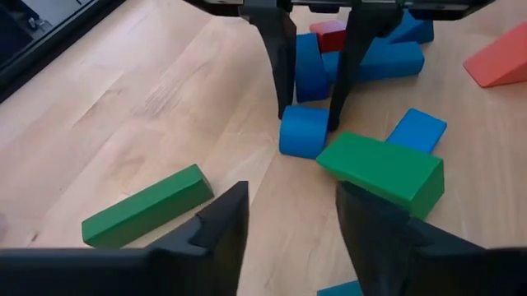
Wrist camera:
If the green block at x=169, y=198 and the red block at x=330, y=30 swapped places, which way would the green block at x=169, y=198 have to move across the image, right or left? -> Right
Suppose the frame were flipped horizontally; would the green block at x=169, y=198 then be rightward of the small blue block at x=305, y=120? -> Yes
